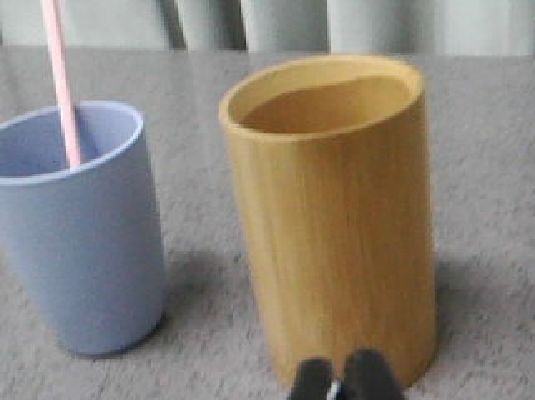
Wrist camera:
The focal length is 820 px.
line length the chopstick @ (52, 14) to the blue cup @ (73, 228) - 12 cm
